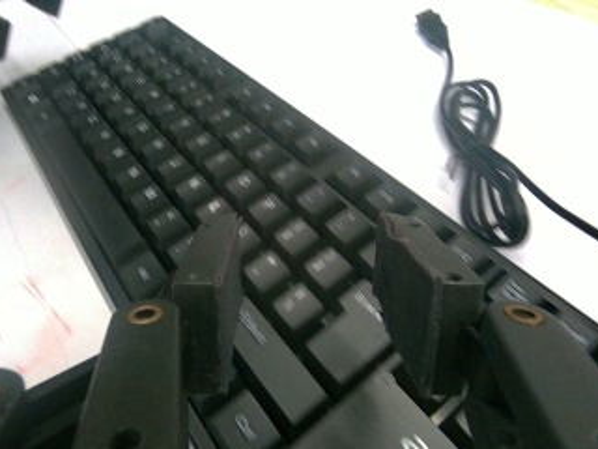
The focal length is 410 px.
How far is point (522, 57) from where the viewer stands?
27.9 cm

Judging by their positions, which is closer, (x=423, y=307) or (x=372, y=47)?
(x=423, y=307)

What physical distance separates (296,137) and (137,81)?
0.115 m

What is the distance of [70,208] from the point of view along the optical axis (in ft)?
0.621

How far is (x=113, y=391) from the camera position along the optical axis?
53 mm

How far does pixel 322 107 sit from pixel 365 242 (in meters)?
0.119

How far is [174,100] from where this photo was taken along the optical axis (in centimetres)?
23.6

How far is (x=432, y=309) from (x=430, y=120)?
19.0 cm

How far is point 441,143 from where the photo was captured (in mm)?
228

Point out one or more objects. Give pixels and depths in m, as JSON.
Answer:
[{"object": "keyboard", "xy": [184, 188], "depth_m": 0.185}]

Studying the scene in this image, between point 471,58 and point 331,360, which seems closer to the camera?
point 331,360

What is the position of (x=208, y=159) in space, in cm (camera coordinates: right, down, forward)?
(-4.4, -3.2, 19.6)

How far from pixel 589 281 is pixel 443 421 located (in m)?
0.096

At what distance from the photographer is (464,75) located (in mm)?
267

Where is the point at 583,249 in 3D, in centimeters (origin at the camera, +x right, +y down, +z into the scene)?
(12.3, 1.1, 18.3)

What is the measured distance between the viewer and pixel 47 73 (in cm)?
25.8

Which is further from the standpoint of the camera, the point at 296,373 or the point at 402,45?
the point at 402,45

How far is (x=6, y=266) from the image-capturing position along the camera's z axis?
18.6 centimetres
